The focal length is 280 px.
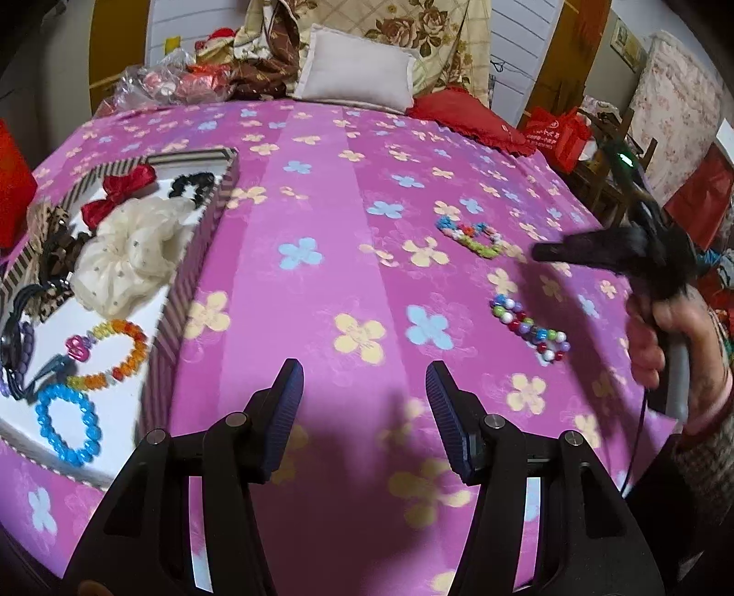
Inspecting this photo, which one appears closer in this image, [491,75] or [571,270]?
[571,270]

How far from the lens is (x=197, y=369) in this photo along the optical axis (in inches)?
5.88

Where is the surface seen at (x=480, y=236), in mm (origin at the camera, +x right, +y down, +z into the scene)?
(139, -76, 310)

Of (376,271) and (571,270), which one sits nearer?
(376,271)

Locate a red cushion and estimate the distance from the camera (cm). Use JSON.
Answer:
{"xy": [467, 114], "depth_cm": 68.3}

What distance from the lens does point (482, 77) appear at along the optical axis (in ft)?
2.579

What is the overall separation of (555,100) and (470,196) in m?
1.367

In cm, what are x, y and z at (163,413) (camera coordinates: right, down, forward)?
(-11.0, 6.2, 11.8)

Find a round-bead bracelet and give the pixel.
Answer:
(530, 330)

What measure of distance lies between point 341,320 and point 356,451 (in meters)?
0.089

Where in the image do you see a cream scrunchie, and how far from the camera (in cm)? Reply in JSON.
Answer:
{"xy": [128, 256], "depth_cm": 14.6}

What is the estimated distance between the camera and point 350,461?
0.450 feet

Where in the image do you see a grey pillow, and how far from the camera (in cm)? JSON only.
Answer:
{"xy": [357, 69], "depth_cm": 71.1}

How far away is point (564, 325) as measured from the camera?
0.246 metres

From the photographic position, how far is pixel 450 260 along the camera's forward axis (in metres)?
0.266

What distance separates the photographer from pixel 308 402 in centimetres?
15.4

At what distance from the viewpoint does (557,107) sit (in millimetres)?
960

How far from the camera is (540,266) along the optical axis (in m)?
0.305

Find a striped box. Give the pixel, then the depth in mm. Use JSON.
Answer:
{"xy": [202, 238], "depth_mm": 189}

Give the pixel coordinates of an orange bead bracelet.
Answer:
[117, 353]

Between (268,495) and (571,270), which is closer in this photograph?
(268,495)

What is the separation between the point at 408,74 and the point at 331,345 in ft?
3.564

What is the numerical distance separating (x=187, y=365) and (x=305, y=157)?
31.2cm
